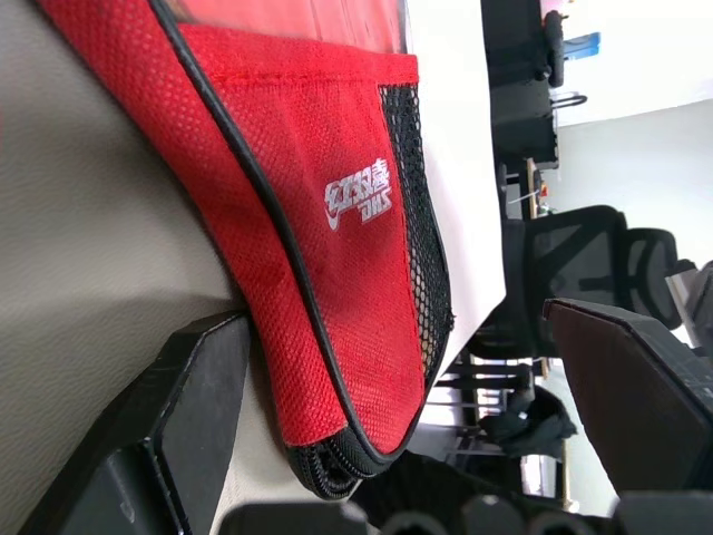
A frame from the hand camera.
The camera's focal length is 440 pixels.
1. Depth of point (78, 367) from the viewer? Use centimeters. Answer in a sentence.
The camera is separated from point (78, 367) by 7.2 centimeters.
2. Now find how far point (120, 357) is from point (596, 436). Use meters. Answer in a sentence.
In the real scene, point (596, 436) and point (120, 357) are separated by 0.093 meters, point to point.
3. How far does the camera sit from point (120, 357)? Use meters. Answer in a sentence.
The estimated depth of point (120, 357) from the camera is 0.079 meters.
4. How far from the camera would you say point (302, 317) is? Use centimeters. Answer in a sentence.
Point (302, 317) sits 9.8 centimeters from the camera.
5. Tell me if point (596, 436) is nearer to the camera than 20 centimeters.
yes
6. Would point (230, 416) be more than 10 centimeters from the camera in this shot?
no
